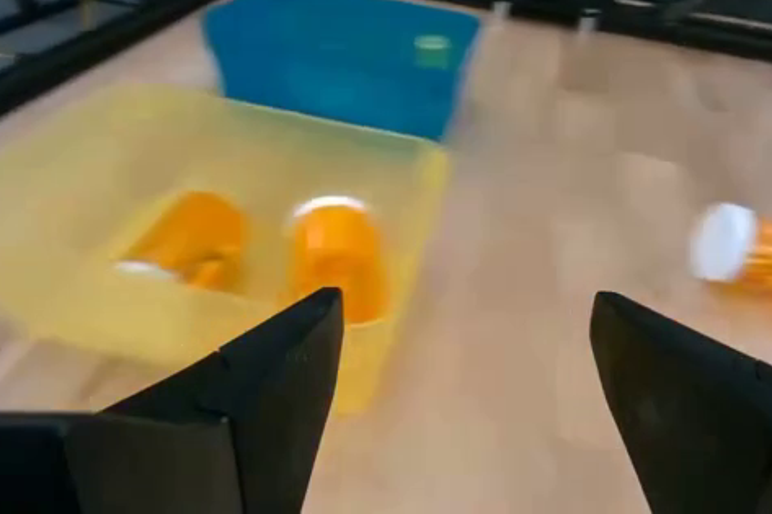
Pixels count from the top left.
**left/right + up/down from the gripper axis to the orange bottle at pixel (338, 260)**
left 0.045 metres and down 0.035 metres

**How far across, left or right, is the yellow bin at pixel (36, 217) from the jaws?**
left 0.188 metres

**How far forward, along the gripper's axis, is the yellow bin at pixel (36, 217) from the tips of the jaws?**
0.131 metres

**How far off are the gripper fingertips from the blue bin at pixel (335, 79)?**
0.289 metres

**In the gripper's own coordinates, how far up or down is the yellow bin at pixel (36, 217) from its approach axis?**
down 0.024 metres

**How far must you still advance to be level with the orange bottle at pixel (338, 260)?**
0.109 metres

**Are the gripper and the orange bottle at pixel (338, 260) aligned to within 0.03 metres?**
no

